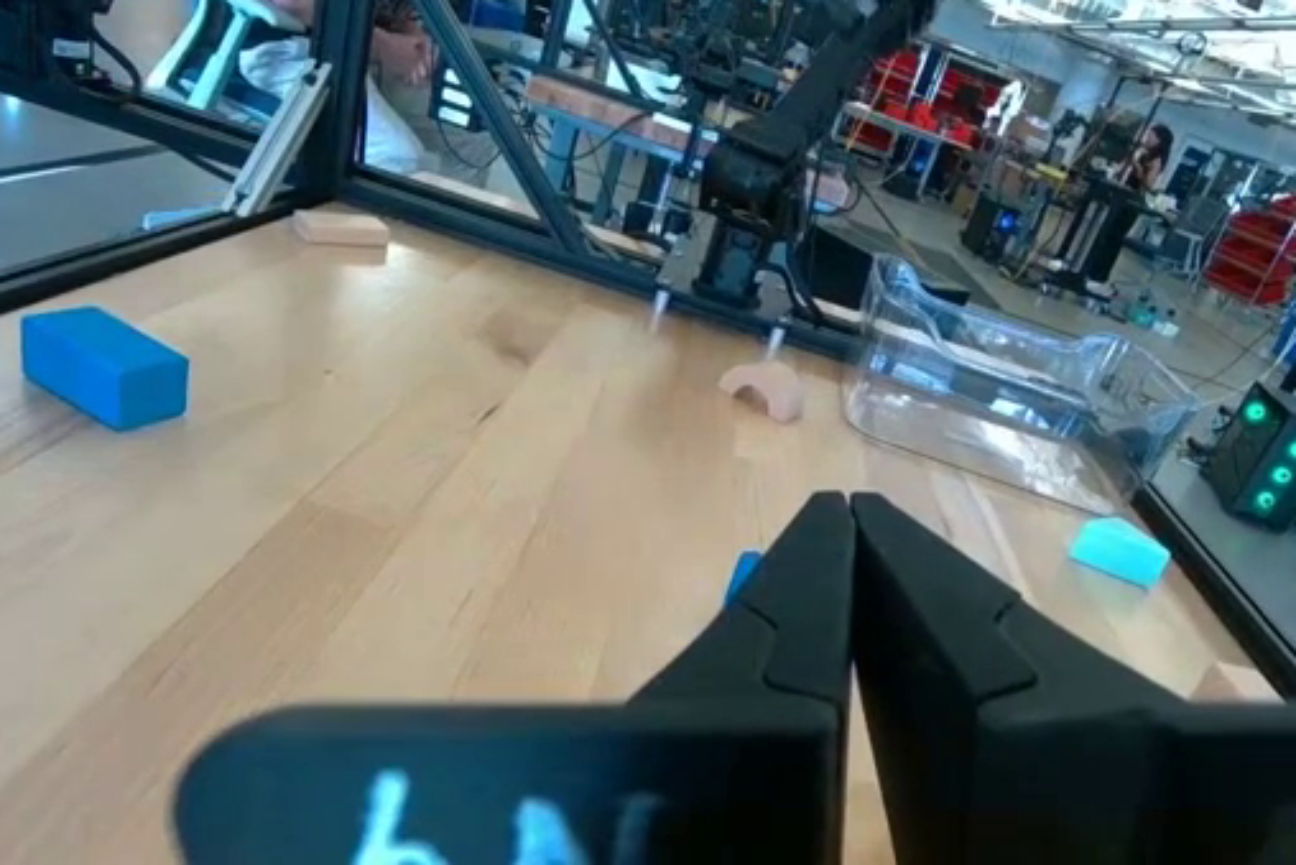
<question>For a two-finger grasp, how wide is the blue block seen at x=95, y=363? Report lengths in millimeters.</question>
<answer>about 41mm</answer>
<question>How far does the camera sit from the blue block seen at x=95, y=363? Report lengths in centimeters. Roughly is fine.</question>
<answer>about 35cm</answer>
